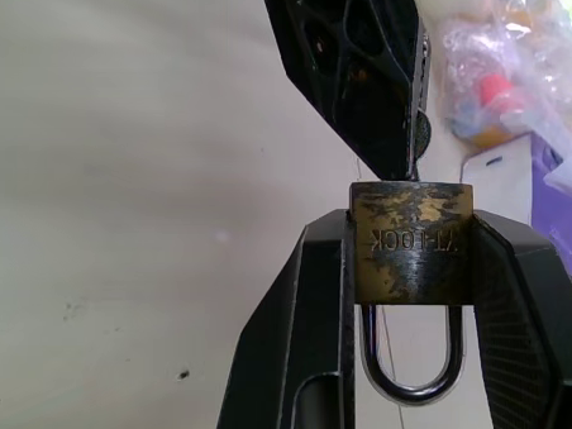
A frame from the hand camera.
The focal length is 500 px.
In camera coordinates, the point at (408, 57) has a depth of 0.097 meters.
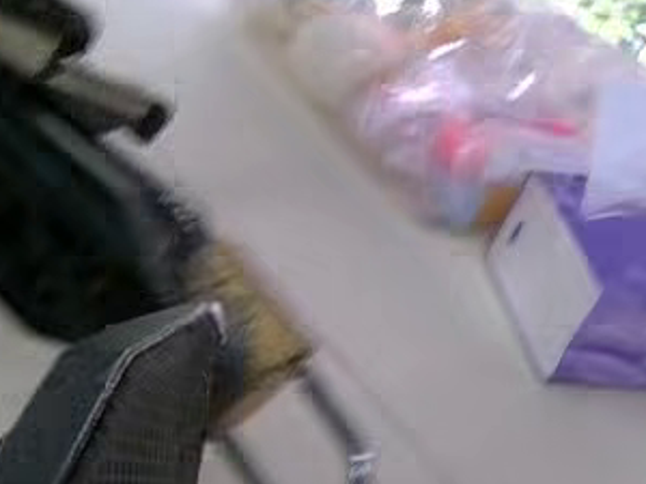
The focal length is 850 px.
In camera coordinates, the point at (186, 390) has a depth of 0.088 meters.
